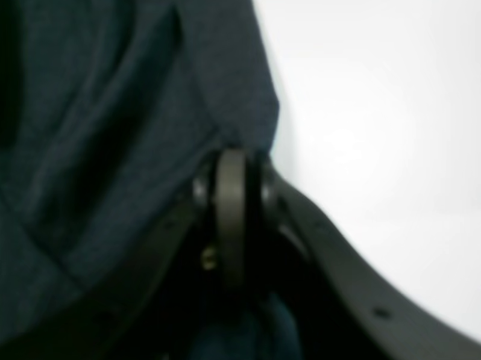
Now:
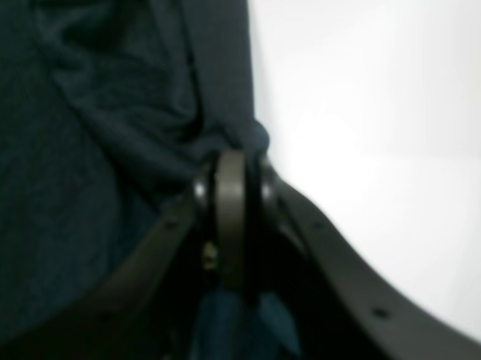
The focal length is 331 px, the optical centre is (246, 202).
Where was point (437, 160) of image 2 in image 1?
out of view
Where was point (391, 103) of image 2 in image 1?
[418, 125]
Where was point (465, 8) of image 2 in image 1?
out of view
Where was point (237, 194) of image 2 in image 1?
moved
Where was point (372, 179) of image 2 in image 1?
[394, 251]
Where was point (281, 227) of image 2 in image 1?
on the gripper
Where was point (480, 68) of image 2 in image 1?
out of view
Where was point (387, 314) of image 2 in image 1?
on the gripper
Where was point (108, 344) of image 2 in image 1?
on the gripper
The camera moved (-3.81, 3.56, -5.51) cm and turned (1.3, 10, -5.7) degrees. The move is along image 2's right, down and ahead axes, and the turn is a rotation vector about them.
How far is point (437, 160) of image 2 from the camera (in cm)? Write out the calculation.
In image 1: out of view, so can't triangulate
Depth ≈ 18.8 cm
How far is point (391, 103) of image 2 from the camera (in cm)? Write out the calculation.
In image 1: (418, 125)
Lens distortion: small
Corrected for the turn = (418, 125) rotated by (-1.3, -10, 5.7) degrees = (355, 151)
Shift in y = 151 - 103 = 48 px
Pixels from centre = 151 - 202 = -51 px
Depth = (focal length · move down - pixels from centre · move ahead) / shift = (331 · 3.56 - (-51) · (-5.51)) / 48 = (1178.36 - 281.01) / 48 = 897.35 / 48 = 18.7 cm
